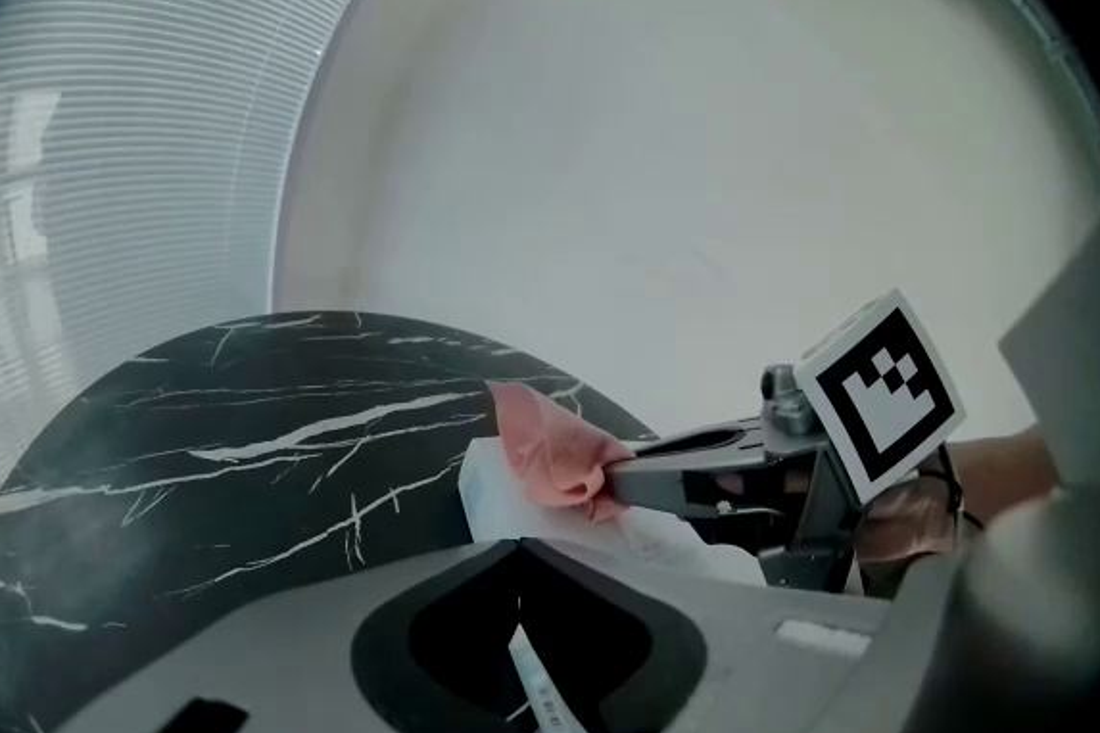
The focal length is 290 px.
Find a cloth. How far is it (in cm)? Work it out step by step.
Location: (548, 444)
Edges: (526, 496), (574, 413)
Size in pixels = sqrt((574 - 526)^2 + (496 - 413)^2) = 96 px
Real size ≈ 6.3 cm
Depth = focal length * real size / size in pixels = 290 * 6.3 / 96 = 19.0 cm
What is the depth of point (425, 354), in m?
0.410
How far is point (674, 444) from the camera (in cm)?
19.1
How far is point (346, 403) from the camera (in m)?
0.266
